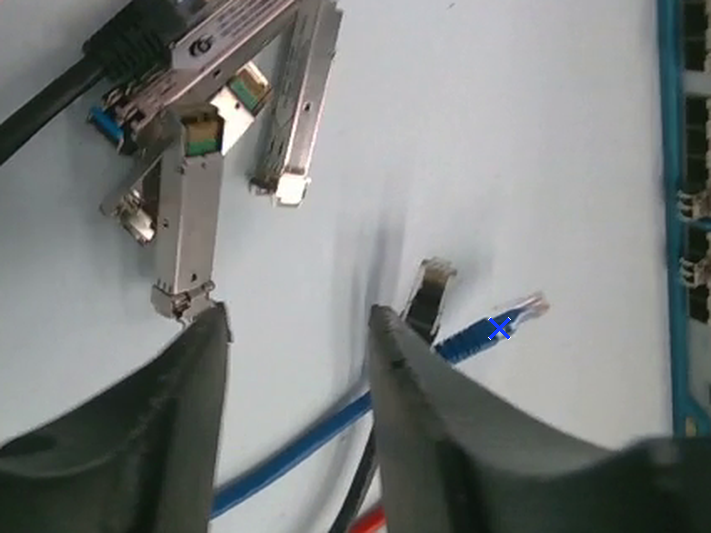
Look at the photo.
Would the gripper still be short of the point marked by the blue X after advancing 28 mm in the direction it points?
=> yes
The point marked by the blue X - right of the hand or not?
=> yes
